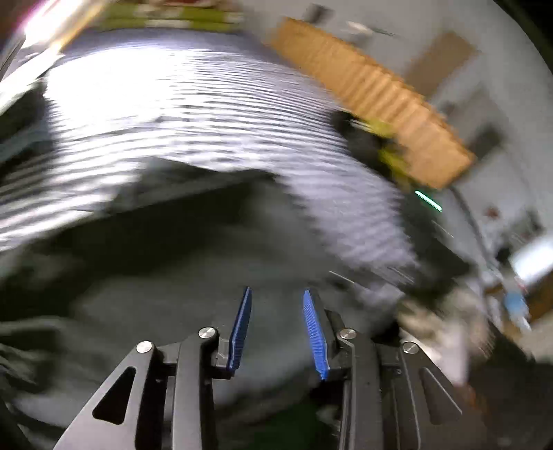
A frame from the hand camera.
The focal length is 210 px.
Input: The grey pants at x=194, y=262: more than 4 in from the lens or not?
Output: Yes.
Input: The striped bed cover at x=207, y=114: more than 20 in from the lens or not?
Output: No.
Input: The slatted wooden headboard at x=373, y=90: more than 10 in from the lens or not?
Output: Yes.
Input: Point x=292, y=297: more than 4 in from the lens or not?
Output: Yes.
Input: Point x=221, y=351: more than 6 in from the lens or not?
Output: No.
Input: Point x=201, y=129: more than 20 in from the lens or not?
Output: No.
